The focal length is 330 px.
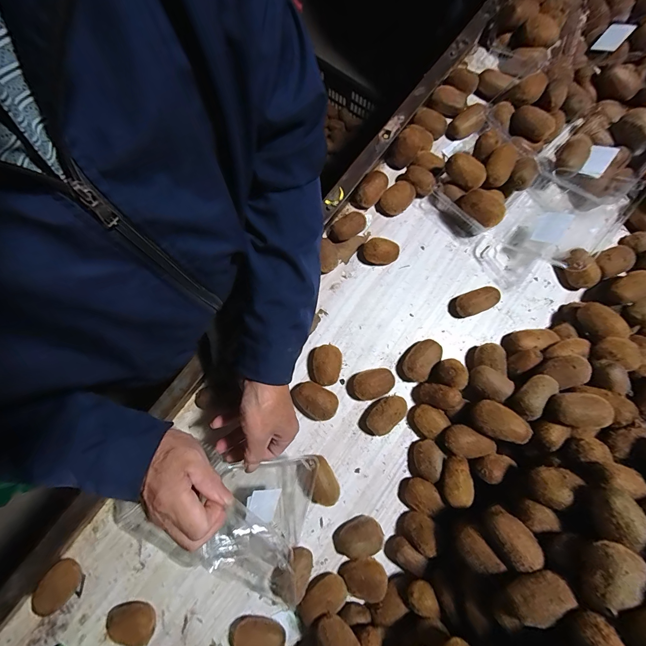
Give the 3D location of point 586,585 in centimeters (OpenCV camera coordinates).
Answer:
(25.0, 24.9, 30.9)

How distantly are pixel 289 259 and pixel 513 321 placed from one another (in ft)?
1.316

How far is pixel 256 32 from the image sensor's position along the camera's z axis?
0.722 feet

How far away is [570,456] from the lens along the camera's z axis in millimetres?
394

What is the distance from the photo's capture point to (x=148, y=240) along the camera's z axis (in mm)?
225

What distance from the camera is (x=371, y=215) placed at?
55.8cm

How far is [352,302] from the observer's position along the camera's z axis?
0.528 metres

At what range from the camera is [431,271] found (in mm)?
544

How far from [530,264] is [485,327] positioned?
0.444 ft

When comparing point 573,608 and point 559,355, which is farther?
point 559,355

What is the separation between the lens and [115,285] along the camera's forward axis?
0.230 metres

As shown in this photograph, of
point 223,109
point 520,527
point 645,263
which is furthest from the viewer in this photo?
point 645,263

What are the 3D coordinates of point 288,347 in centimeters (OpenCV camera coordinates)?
(-3.6, 2.6, 34.4)

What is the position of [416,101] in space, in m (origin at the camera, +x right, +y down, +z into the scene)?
(0.165, -0.389, 0.574)

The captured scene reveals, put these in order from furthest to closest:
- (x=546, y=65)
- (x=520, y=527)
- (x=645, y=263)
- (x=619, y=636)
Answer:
(x=546, y=65) → (x=645, y=263) → (x=520, y=527) → (x=619, y=636)

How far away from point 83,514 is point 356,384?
0.413 m

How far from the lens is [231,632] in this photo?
0.445 m

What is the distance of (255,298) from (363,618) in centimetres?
44.8

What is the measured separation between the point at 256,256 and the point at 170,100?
161 mm

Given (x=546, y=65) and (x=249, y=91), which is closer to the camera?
(x=249, y=91)

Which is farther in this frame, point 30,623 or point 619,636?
point 30,623

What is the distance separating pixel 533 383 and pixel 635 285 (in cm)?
24.4

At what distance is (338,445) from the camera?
49.3cm
